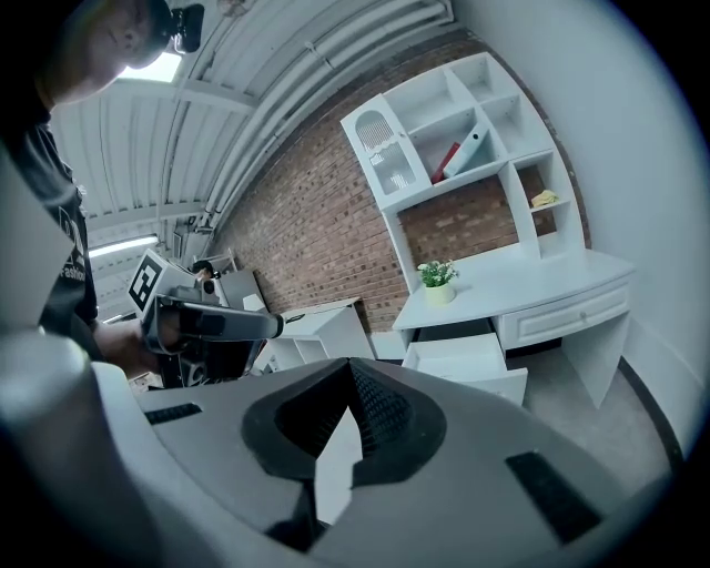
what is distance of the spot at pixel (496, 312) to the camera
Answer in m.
Its depth is about 0.4 m.
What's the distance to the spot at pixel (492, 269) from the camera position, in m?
Maybe 0.8 m.
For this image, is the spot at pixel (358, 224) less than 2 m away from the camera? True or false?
True.
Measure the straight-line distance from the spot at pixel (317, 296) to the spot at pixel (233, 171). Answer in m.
It's about 1.8 m.
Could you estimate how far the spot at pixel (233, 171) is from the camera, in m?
Depth: 1.5 m.
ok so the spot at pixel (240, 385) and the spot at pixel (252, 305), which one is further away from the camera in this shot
It would be the spot at pixel (252, 305).
